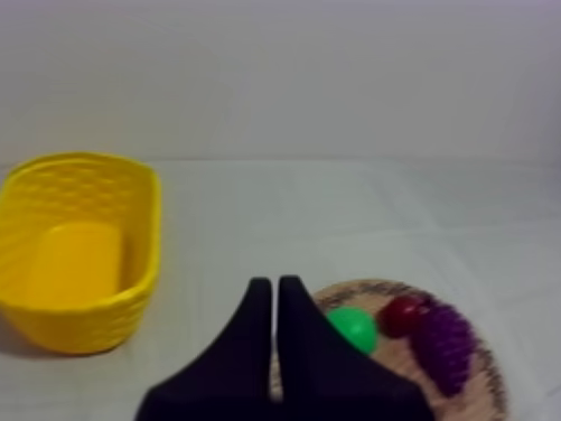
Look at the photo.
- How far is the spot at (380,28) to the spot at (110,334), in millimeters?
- About 602 millimeters
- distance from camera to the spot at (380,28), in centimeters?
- About 66.0 centimeters
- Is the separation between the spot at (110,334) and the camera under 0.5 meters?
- Yes
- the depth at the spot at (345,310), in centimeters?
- About 49.7 centimeters
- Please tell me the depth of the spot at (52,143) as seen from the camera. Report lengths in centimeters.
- About 61.4 centimeters
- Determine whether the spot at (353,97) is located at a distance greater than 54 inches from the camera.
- No
